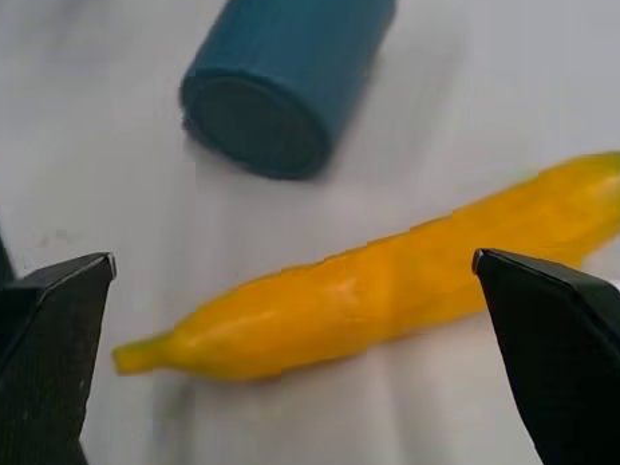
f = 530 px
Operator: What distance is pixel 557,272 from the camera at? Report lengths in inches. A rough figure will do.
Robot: about 3 inches
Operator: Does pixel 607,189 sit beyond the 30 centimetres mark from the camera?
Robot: no
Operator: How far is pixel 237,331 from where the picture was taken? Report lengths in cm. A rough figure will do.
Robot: about 16 centimetres
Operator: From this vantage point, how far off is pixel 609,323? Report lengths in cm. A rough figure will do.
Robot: about 7 centimetres
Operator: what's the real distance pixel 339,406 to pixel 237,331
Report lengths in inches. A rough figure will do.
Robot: about 2 inches
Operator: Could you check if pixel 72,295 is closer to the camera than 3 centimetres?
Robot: no
